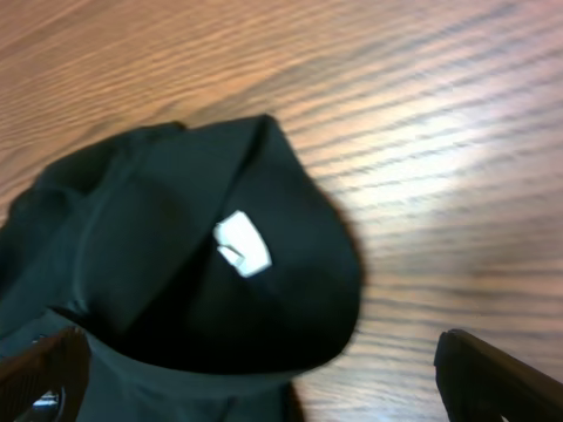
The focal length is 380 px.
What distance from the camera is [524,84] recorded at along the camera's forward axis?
0.175 metres

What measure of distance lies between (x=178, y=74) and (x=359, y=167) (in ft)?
0.449

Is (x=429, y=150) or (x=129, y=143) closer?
(x=429, y=150)

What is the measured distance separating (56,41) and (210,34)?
151 mm

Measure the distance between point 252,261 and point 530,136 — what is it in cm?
15.2

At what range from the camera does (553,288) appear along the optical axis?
0.174 meters

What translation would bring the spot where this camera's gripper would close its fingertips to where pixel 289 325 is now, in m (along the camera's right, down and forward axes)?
(0.009, 0.031, 0.125)

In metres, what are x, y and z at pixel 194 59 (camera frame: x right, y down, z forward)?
(-0.057, -0.099, 0.245)

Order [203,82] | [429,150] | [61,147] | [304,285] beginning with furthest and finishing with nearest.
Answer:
[61,147] > [203,82] > [304,285] > [429,150]

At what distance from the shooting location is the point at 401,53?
0.195 meters

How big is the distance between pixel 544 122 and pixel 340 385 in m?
0.165

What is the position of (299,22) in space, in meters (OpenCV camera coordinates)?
(0.010, -0.107, 0.216)

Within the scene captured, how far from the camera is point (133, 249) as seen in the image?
0.220 m

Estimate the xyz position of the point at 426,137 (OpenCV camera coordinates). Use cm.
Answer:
(7.2, -3.6, 19.2)

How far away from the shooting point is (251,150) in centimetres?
22.6

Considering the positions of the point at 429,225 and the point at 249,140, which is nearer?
the point at 429,225

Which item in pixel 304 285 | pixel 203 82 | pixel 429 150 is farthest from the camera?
pixel 203 82

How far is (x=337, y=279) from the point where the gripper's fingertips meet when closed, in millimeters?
120

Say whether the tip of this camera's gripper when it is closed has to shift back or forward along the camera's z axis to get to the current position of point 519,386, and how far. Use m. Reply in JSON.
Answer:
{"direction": "back", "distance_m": 0.027}

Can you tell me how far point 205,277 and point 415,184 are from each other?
13.0 centimetres

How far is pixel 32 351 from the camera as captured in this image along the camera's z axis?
2.90 inches

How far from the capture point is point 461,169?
18.7 centimetres

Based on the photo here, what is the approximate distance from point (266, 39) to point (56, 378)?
8.05 inches

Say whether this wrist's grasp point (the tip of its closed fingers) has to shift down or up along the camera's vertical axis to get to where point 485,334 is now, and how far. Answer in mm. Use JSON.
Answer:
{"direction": "down", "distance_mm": 24}

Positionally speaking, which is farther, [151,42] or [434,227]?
[151,42]

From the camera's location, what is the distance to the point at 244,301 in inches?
8.87

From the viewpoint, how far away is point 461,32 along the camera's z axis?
0.604 feet
